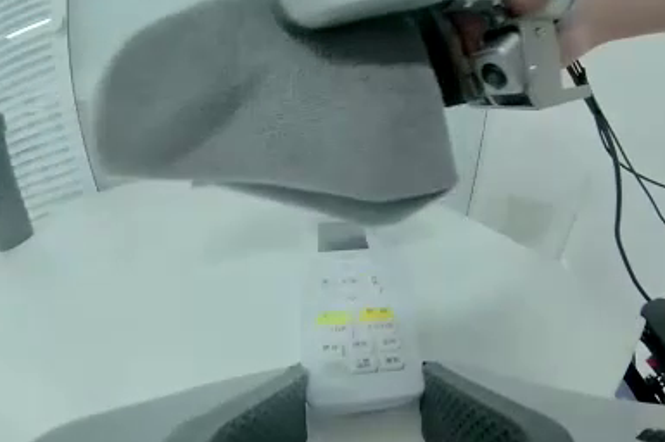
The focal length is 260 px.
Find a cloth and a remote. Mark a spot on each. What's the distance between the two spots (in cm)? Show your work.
Cloth: at (268, 118), depth ≈ 10.7 cm
Remote: at (356, 335), depth ≈ 10.3 cm
Gap across the image ≈ 10.3 cm
Depth gap = 10.7 - 10.3 = 0.4 cm
Total distance = √(gap across the image² + depth gap²) = √(10.3² + 0.4²) = 10.3 cm
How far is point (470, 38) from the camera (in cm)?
12.6
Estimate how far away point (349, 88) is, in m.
0.108
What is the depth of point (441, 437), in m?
0.073
